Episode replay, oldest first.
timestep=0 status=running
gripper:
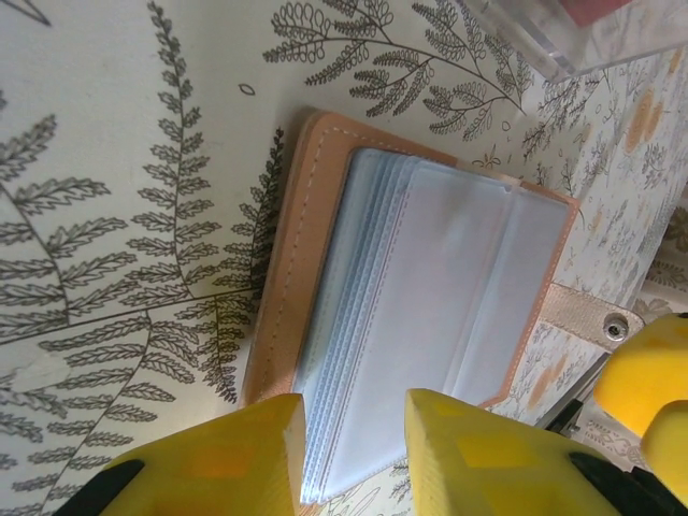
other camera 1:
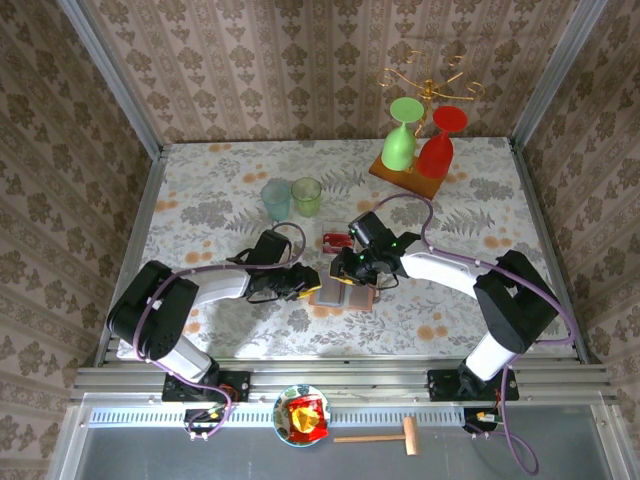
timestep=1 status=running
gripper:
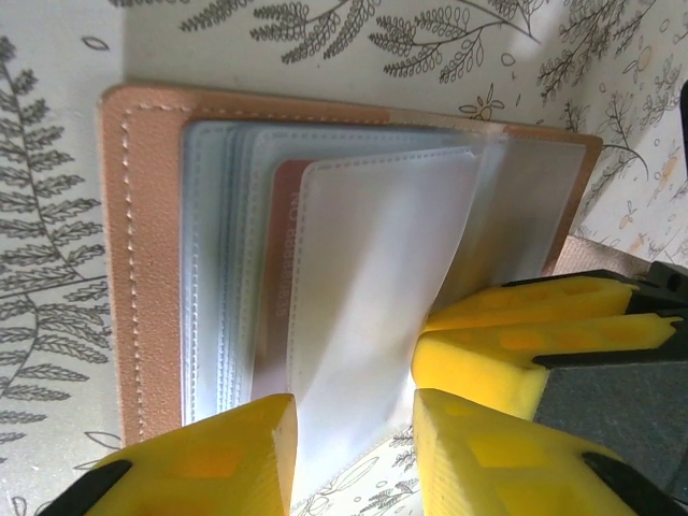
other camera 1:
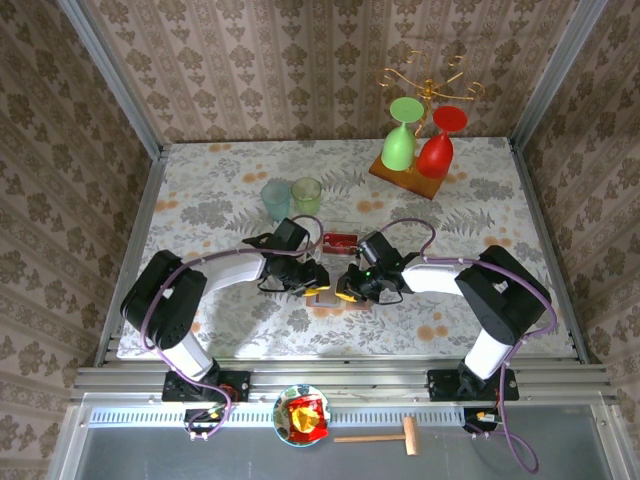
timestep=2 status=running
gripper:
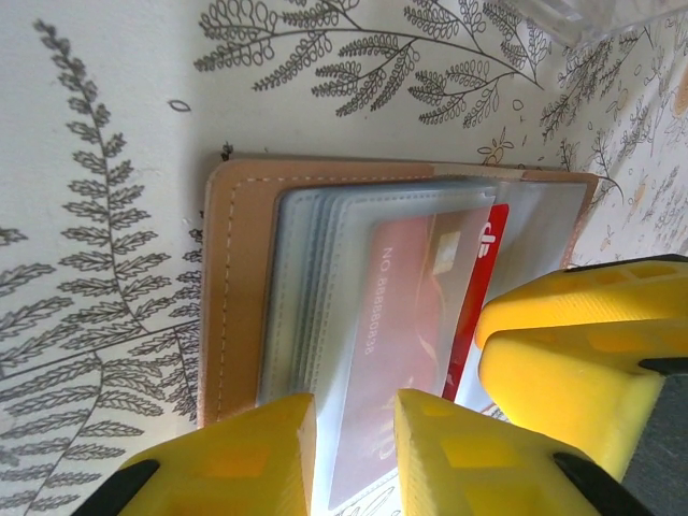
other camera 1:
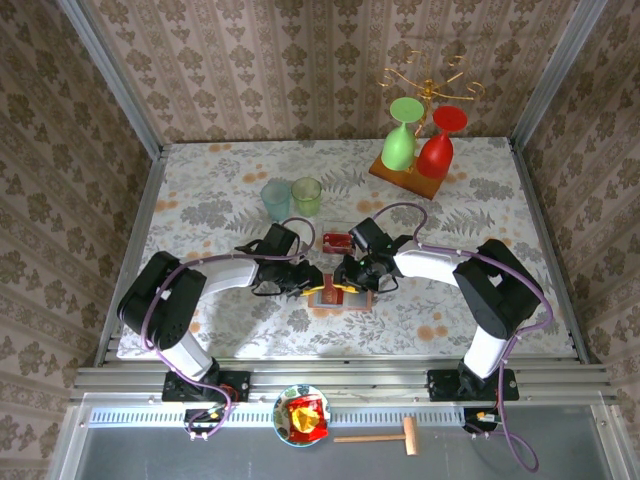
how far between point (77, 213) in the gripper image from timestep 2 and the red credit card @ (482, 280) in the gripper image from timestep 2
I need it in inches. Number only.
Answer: 4
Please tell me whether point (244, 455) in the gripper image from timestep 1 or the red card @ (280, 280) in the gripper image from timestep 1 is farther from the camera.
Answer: red card @ (280, 280) in the gripper image from timestep 1
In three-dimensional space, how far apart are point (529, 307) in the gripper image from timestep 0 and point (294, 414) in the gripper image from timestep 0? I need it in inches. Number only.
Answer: 6
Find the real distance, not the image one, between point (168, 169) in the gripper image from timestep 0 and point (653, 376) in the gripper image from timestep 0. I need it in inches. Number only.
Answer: 5
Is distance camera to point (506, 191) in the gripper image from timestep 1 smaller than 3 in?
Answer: No.
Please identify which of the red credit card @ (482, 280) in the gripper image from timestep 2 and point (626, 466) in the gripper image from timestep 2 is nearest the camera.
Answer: point (626, 466) in the gripper image from timestep 2
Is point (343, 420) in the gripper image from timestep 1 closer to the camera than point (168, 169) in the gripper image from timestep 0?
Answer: No.
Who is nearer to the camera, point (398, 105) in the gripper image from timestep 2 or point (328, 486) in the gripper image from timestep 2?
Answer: point (398, 105) in the gripper image from timestep 2
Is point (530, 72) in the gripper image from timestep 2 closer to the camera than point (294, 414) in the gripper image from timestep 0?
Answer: No.
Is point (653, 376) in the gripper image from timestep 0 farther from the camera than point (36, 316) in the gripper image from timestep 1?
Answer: Yes.
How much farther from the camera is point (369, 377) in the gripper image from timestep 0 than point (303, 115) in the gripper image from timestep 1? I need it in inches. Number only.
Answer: 1
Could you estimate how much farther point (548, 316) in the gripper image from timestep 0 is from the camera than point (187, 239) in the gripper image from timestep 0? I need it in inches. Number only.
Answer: 5
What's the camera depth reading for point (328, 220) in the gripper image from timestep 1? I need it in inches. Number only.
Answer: 4
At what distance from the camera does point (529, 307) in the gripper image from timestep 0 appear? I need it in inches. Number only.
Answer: 7
